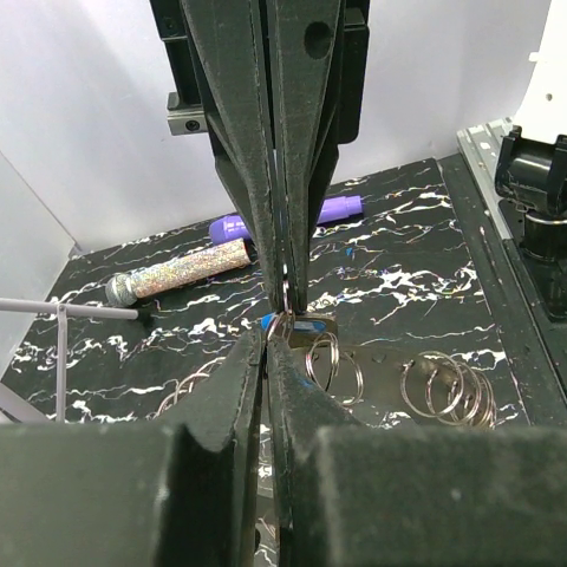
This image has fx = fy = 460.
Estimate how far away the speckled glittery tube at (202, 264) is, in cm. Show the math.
Physical size ≈ 18.4 cm
Edges: (131, 286), (246, 251)
Size in pixels = sqrt((246 - 131)^2 + (286 - 251)^2) = 120 px
Distance = focal length * physical size / size in pixels = 460 * 18.4 / 120 = 70.5 cm
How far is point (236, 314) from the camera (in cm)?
62.0
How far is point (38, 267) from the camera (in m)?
0.848
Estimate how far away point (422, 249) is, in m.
0.579
